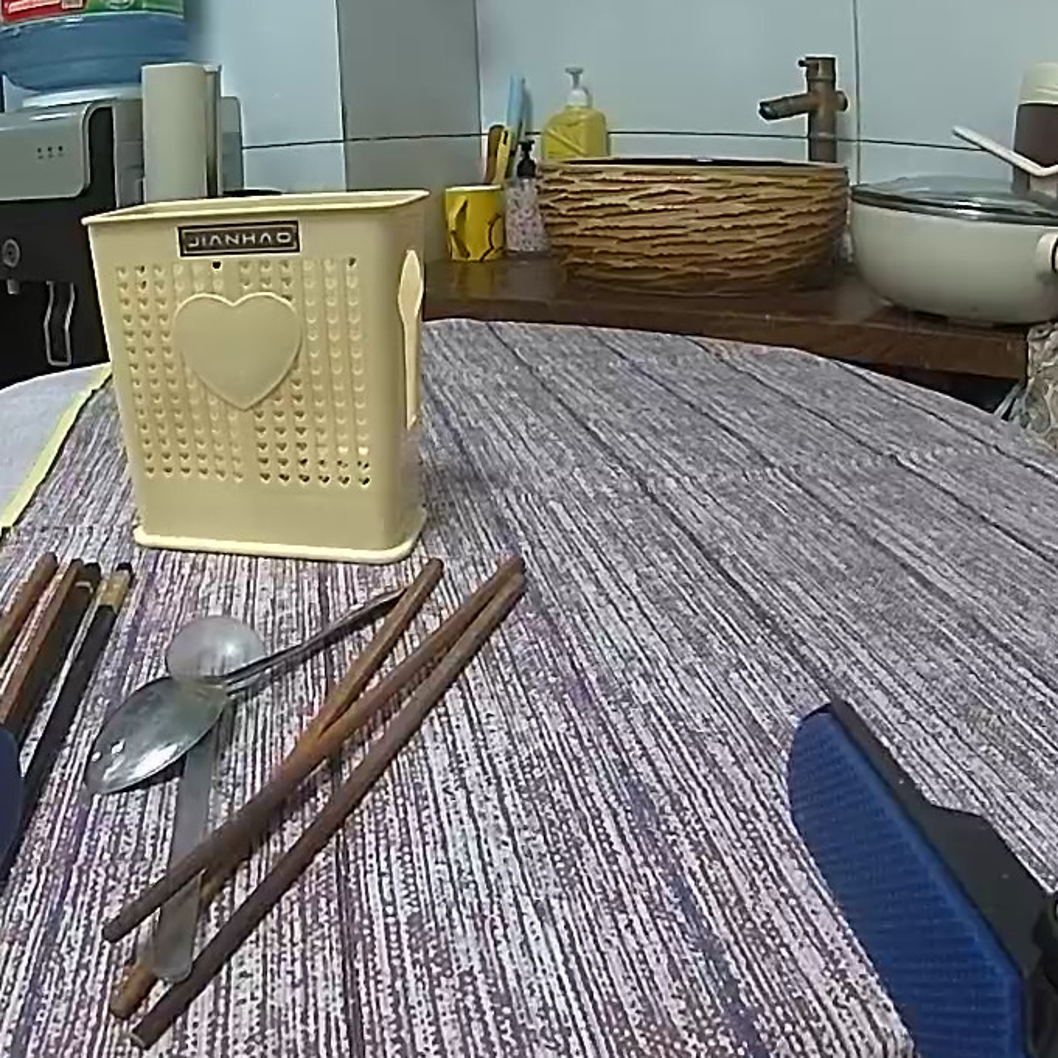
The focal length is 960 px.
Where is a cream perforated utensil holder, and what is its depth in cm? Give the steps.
Location: (261, 395)
Edge pixels: (114, 376), (420, 376)
Span in pixels = 420 − 114 = 306 px
Physical span ≈ 13.4 cm
Distance from the camera = focal length × physical span ÷ span in pixels = 960 × 13.4 ÷ 306 = 42.0 cm
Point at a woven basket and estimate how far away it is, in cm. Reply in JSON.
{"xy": [693, 216], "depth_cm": 92.8}
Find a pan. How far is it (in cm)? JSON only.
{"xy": [973, 255], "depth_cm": 76.3}
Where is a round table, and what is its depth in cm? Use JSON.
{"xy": [709, 605], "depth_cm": 35.8}
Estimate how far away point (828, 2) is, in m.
1.131
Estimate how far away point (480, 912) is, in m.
0.213
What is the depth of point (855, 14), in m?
1.118
